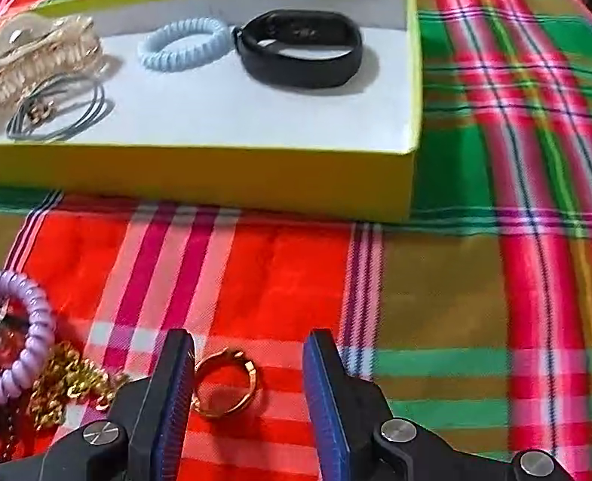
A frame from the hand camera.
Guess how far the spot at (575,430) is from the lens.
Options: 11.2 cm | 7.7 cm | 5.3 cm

11.2 cm

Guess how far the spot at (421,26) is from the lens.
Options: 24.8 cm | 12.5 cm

24.8 cm

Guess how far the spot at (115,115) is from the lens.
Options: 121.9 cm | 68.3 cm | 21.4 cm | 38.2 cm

21.4 cm

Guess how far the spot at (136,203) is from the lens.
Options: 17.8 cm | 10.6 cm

17.8 cm

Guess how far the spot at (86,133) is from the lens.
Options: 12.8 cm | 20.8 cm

20.8 cm

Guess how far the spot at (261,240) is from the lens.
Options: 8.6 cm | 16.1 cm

16.1 cm

